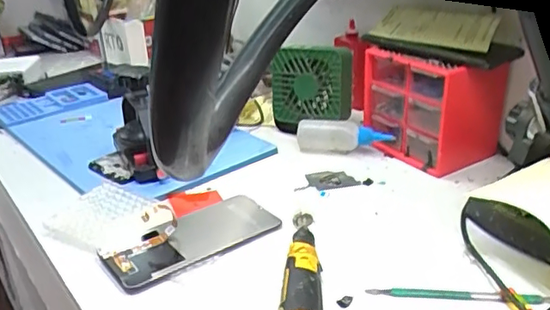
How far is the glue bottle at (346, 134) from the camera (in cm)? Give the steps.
Edge pixels: (296, 135), (395, 138)
Physical size ≈ 12.2 cm
Size in the image = sqrt((395 - 296)^2 + (138 - 135)^2) = 99 px
Focal length ≈ 550 px
Distance from the camera = focal length * physical size / size in the image = 550 * 12.2 / 99 = 67.8 cm
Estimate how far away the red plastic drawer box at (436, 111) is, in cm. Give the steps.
Edge pixels: (363, 111), (503, 111)
Physical size ≈ 16.3 cm
Size in the image = 503 - 363 = 140 px
Distance from the camera = focal length * physical size / size in the image = 550 * 16.3 / 140 = 64.0 cm
